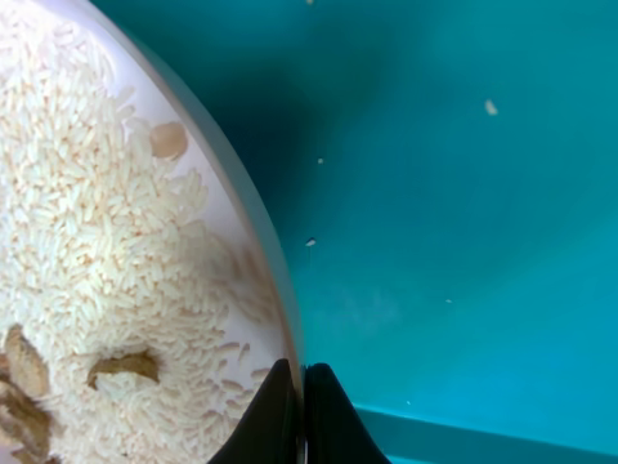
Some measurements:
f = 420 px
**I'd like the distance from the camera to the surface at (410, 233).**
0.163 meters.

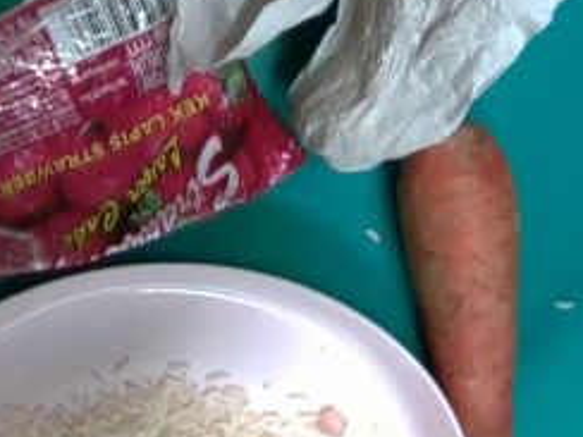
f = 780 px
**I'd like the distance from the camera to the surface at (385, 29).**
0.159 meters.

